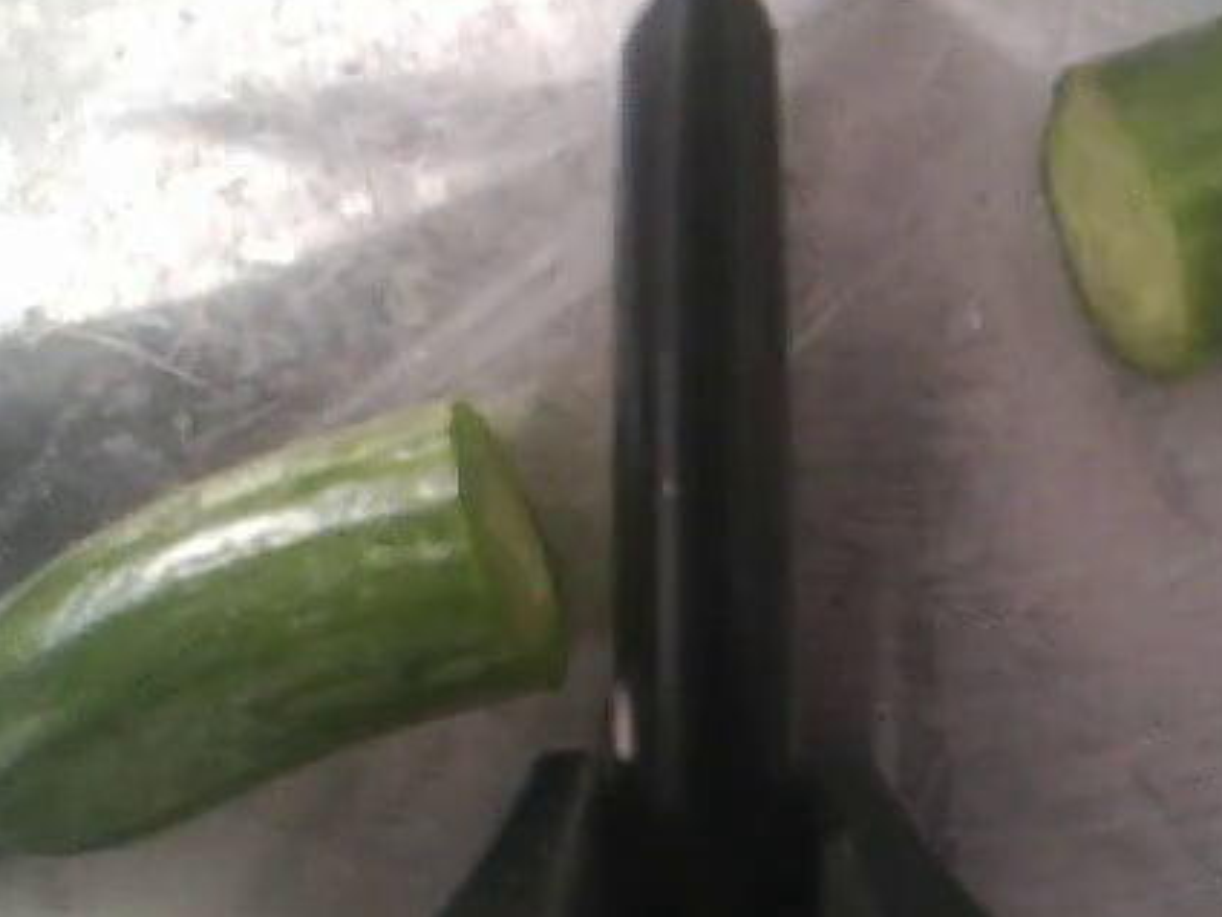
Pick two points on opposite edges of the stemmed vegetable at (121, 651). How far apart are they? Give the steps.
Physical size ~ 2.5 cm
Edge pixels: (81, 542), (183, 821)
Size in pixels = sqrt((183 - 81)**2 + (821 - 542)**2) = 297 px
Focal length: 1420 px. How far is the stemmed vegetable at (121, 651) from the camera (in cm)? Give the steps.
Distance from the camera = focal length * physical size / size in pixels = 1420 * 2.5 / 297 = 12.0 cm
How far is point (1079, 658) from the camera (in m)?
0.132
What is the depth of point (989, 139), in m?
0.128
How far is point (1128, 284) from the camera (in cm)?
11.3
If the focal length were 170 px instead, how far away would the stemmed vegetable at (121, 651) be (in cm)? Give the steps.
Distance from the camera = focal length * physical size / size in pixels = 170 * 2.5 / 297 = 1.4 cm
